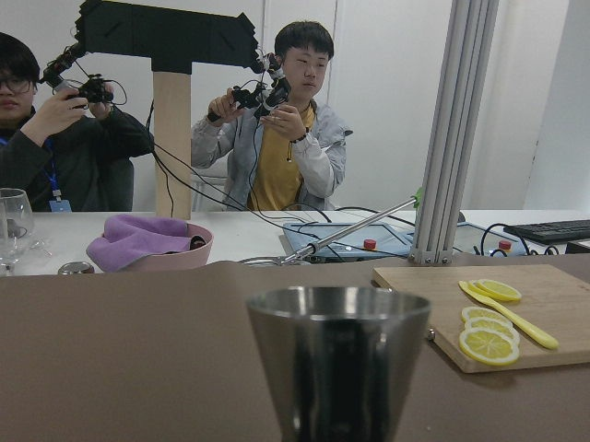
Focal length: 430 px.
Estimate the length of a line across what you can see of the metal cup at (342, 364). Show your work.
True size: about 5.4 cm
Opposite edges: (264, 364), (413, 364)
Apparent size = 413 - 264 = 149 px
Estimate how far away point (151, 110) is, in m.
1.175
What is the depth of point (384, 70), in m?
2.638
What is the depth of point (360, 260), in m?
0.966
